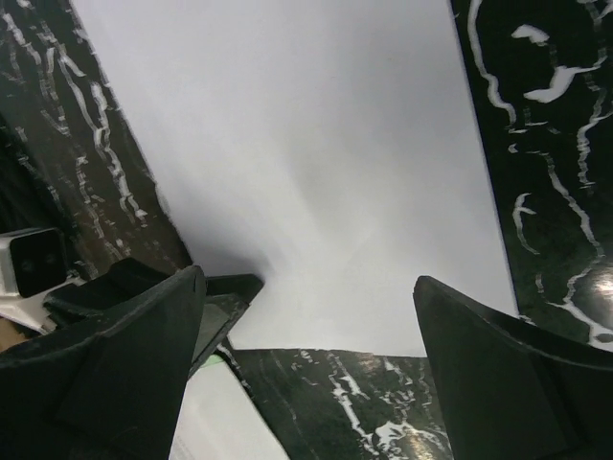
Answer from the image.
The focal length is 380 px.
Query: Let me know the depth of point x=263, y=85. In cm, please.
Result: 20.3 cm.
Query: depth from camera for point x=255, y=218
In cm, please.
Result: 24.2 cm.
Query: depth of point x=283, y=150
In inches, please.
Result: 8.3 in.
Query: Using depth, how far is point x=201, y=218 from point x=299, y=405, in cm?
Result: 16.1 cm.
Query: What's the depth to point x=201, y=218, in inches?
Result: 10.7 in.
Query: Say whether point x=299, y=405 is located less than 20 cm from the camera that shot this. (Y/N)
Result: N.
